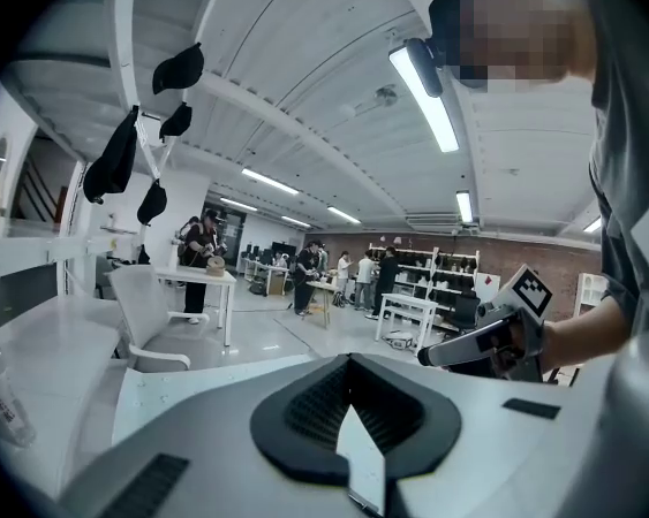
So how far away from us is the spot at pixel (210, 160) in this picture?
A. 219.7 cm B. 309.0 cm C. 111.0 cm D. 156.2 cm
B
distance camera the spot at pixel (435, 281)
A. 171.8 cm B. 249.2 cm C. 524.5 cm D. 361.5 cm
D
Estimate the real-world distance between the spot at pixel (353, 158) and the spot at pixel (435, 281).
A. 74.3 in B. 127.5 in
B
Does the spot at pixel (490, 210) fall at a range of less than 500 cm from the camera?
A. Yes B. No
A
